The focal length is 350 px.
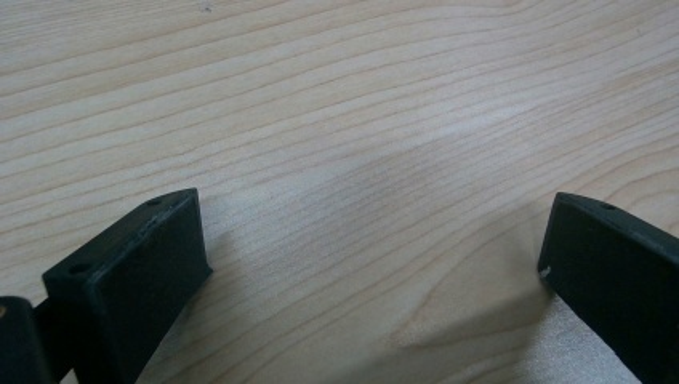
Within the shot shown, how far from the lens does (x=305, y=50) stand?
128 millimetres

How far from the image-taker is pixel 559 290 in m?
0.087

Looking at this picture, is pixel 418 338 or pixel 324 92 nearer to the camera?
pixel 418 338

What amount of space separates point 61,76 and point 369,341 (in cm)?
13.7

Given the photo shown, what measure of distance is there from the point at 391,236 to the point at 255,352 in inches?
1.83

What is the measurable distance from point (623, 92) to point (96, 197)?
17.7 centimetres

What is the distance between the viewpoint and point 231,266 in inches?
3.69

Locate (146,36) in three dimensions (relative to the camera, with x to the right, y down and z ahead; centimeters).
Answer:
(-7.3, -5.9, 13.1)

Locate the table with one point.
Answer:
(345, 104)

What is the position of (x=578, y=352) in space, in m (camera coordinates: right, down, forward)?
(0.060, 0.040, 0.086)

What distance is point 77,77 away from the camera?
0.400 feet

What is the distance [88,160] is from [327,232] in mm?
78

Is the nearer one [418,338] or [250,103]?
[418,338]

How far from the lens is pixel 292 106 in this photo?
11.7 centimetres

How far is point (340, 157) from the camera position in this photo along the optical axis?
0.109m

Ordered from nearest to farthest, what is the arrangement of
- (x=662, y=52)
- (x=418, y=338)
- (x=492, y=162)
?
(x=418, y=338)
(x=492, y=162)
(x=662, y=52)

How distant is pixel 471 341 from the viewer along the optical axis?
0.284ft

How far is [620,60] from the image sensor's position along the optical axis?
128mm
